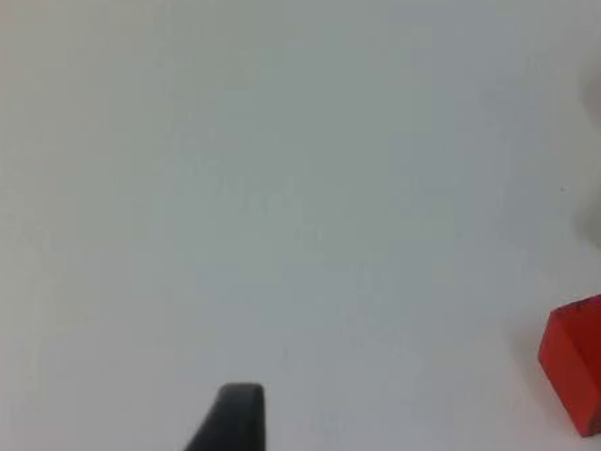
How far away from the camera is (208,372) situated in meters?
0.451

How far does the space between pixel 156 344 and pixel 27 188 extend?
159 mm

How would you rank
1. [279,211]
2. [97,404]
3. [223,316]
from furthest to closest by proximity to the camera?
[279,211], [223,316], [97,404]

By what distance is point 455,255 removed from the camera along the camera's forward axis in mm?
490

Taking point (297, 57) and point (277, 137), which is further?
point (297, 57)

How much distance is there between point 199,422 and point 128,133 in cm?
23.0

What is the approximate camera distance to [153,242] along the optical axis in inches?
20.14

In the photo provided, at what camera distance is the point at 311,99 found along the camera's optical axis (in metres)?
0.584

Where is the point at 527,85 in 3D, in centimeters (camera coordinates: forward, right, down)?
(57.8, 15.9, -9.8)

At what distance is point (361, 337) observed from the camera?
45.9 centimetres

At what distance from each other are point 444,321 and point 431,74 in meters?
0.208

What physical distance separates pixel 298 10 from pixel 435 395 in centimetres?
34.5

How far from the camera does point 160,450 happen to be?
1.393 ft

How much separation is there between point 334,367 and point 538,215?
16.2cm

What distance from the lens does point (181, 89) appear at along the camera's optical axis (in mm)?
601

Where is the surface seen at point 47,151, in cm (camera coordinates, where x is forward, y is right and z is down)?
(56.9, -17.5, -5.2)

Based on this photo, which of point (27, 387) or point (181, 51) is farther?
point (181, 51)

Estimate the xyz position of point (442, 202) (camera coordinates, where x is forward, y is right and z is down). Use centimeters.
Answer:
(51.7, 8.9, -1.5)

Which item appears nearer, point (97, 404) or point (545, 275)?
point (97, 404)

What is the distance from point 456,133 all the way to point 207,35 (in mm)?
215

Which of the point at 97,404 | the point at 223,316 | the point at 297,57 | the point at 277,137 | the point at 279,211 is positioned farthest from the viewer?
the point at 297,57

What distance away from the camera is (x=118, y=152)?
0.564 meters

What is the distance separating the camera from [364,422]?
42.7 centimetres
